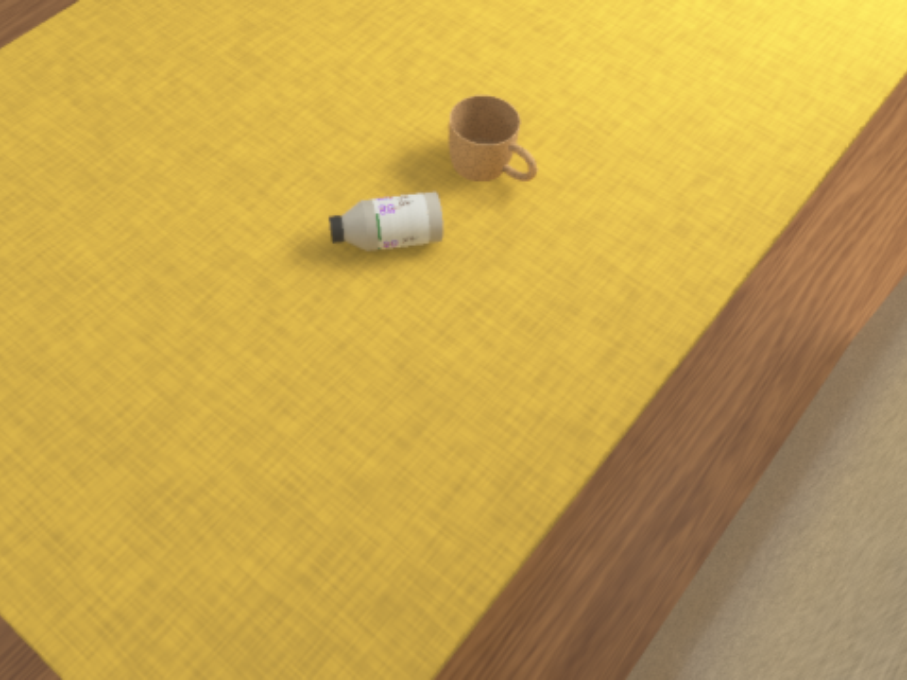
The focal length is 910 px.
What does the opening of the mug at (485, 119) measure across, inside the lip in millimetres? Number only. 79
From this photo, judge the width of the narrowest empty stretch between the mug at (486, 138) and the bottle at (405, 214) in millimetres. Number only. 64
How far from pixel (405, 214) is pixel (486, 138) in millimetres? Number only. 197
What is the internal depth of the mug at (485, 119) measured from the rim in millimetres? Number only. 62
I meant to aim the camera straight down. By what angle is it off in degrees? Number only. 33
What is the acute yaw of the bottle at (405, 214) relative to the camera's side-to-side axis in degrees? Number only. 12
